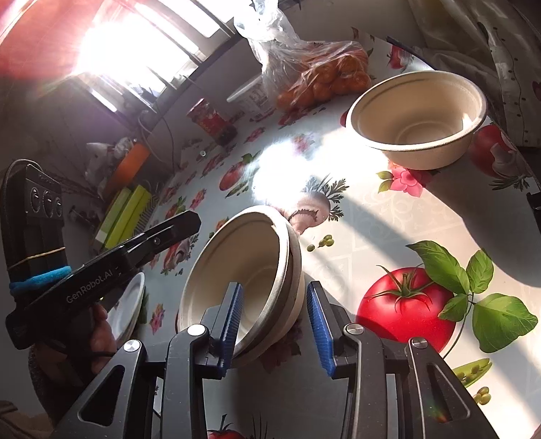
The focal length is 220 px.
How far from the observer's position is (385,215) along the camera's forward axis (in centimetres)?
16.0

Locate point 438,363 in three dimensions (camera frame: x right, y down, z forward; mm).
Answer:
(60, 50, 48)

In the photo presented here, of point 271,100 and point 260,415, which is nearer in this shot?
point 260,415

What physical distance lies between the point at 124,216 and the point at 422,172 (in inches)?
32.08

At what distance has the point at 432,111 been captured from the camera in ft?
0.515

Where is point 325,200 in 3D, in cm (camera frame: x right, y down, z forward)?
(5.5, -2.0, 21.4)

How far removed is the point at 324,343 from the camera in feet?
0.242

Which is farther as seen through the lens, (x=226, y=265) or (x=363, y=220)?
(x=226, y=265)

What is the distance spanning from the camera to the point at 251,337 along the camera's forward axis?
10.8cm

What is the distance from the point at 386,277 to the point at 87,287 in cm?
18.3

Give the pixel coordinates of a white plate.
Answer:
(129,306)

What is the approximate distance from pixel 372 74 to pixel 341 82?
8.0 centimetres

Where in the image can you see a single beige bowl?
[418, 120]

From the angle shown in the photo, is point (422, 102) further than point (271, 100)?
No

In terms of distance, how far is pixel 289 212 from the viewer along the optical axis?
23.8 centimetres

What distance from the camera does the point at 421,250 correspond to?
126 millimetres

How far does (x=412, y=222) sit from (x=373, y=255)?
4.0cm

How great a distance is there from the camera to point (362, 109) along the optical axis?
18.4 centimetres

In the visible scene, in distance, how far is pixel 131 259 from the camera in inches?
4.23
